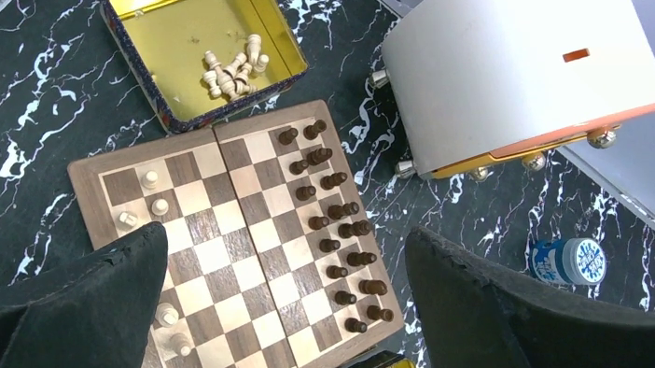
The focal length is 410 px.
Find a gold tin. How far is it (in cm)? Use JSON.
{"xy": [184, 4], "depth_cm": 46.4}
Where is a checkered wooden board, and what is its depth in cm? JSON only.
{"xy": [258, 158], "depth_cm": 44.3}
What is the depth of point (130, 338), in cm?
11.4
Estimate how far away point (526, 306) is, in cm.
7.4
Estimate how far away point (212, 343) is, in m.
0.392
